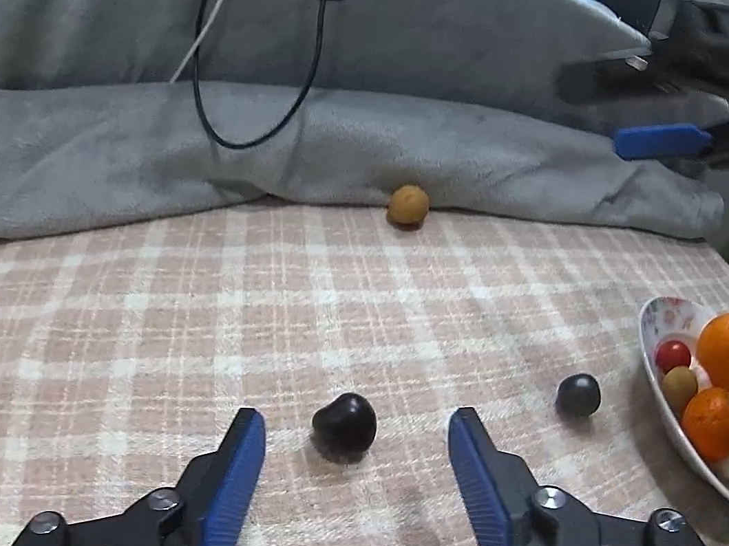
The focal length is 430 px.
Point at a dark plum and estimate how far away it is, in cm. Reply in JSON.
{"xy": [343, 427], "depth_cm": 15.5}
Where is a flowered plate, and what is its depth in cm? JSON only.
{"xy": [658, 319], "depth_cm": 23.6}
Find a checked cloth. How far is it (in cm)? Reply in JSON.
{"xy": [91, 374], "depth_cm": 15.8}
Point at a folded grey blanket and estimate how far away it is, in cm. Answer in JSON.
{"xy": [297, 154], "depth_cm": 24.9}
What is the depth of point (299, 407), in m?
0.174
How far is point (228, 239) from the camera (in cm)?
23.7
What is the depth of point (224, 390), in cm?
17.1
